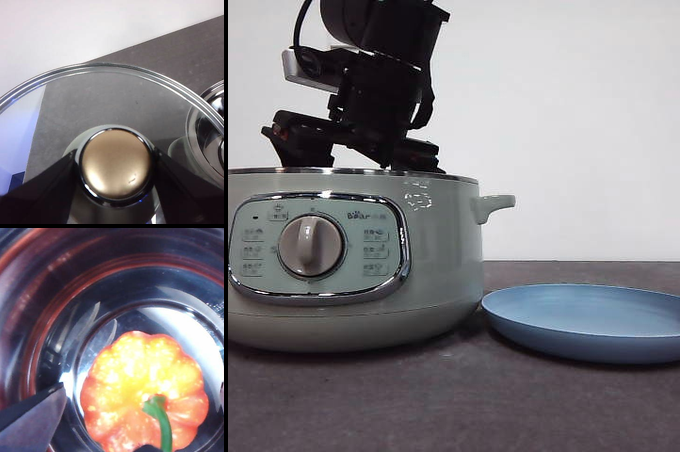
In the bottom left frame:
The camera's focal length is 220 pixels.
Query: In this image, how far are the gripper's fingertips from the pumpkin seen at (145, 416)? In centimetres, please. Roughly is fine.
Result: Around 2 centimetres, I'd say.
